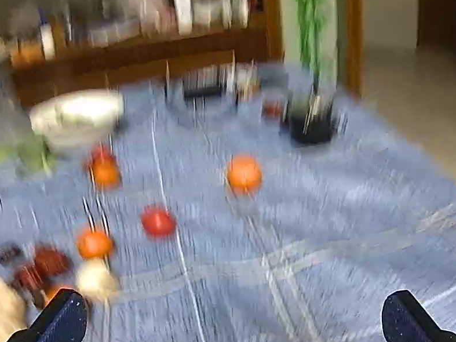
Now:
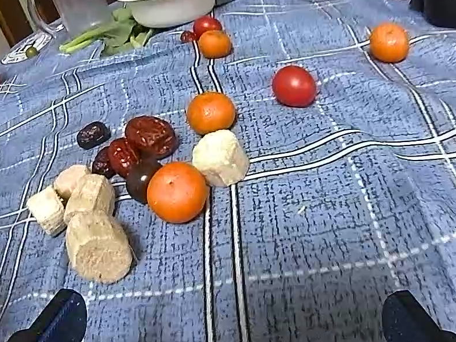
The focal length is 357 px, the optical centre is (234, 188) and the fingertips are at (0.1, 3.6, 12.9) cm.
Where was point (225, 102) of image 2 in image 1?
[104, 237]
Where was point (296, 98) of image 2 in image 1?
[159, 232]
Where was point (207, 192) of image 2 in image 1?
[87, 307]
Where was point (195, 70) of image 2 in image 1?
[87, 203]
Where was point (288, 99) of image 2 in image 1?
[153, 232]
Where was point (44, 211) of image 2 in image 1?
out of view
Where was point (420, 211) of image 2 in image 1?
[230, 324]
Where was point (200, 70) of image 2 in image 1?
[91, 203]
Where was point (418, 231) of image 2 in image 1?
[228, 338]
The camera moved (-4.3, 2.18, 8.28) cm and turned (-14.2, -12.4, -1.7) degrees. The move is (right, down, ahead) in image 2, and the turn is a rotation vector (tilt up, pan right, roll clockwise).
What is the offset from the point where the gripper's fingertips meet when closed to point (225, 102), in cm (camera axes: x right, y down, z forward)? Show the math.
In image 1: (104, 237)
Lens distortion: too large to triangulate
Depth by eye ≈ 24.2 cm
Right of the camera = (x - centre x) * depth / focal length = (225 - 234) * 24.2 / 357 = -0.6 cm
Down from the camera = (y - centre y) * depth / focal length = (102 - 188) * 24.2 / 357 = -5.8 cm
Offset = (right, down, depth) - fingertips = (-0.6, -5.8, 24.2) - (0.1, 3.6, 12.9) = (-0.7, -9.4, 11.3) cm
If I closed now, would that point be between the fingertips? no
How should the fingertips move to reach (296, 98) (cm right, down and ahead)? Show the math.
In image 1: (159, 232)
Lens distortion: too large to triangulate
Depth by eye ≈ 24.3 cm
Right of the camera ≈ 4.4 cm
Down from the camera ≈ -6.4 cm
Offset = (right, down, depth) - fingertips = (4.4, -6.4, 24.3) - (0.1, 3.6, 12.9) = (4.3, -10.0, 11.4) cm
If I closed now, would that point be between the fingertips? no
